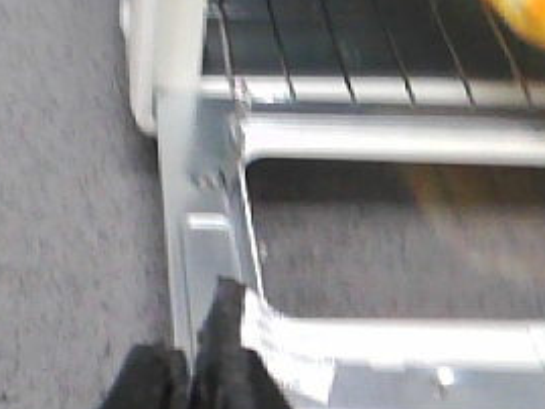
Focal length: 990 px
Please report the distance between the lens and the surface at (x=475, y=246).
Looks like 42.3 cm.

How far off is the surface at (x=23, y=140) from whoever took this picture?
I'd estimate 43.8 cm.

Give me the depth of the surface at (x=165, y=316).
Close to 36.9 cm.

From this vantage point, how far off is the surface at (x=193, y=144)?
Approximately 38.6 cm.

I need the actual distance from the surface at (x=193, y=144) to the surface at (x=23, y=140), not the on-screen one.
9.6 cm or so.

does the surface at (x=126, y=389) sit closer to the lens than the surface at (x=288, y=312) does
Yes.

